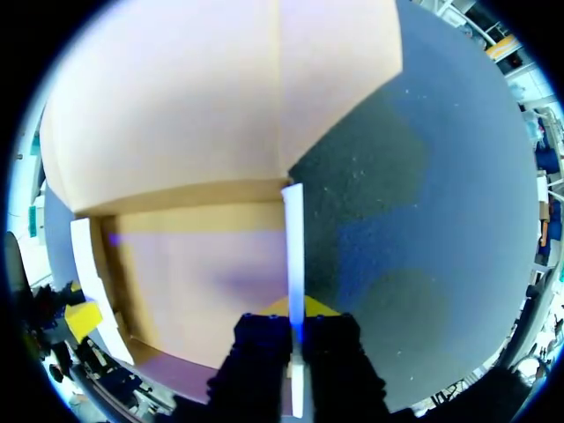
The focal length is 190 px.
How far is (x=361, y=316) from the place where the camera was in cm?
10.8

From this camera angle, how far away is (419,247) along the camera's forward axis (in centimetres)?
10.4

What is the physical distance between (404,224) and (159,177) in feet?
0.539

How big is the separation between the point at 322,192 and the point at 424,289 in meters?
0.104

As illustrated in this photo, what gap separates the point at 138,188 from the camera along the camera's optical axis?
9.8 cm

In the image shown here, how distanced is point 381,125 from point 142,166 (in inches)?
6.75

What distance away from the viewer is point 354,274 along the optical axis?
4.16 inches

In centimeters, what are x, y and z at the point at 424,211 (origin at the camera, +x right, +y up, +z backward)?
(8.7, 1.0, -10.2)

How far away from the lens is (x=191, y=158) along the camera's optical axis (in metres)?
0.096

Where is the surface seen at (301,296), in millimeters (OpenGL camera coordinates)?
(3, -27, -67)

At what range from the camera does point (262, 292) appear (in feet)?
0.343

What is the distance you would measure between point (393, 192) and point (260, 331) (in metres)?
0.105

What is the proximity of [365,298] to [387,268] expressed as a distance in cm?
2.4

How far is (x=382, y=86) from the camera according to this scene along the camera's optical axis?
0.095 metres

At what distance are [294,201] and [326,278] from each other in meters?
0.060

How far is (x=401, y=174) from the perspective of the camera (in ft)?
0.330

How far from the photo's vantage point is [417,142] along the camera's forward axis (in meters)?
0.098

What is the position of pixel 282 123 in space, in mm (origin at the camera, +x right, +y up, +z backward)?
(-7, 60, -96)
